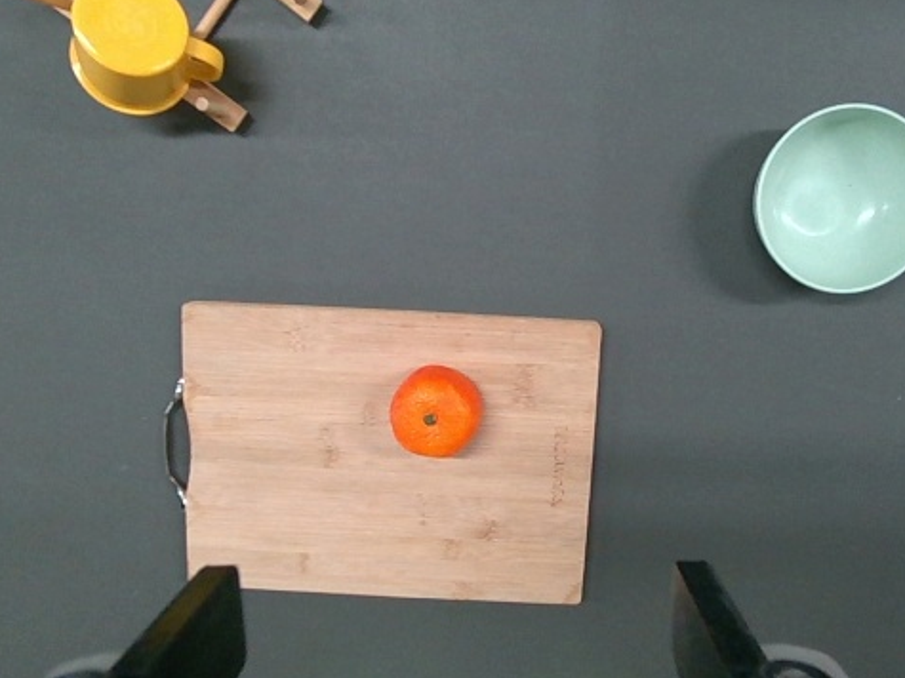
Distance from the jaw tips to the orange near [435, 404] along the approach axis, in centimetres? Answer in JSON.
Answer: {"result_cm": 37.0}
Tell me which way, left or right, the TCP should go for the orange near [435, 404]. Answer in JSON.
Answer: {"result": "left"}
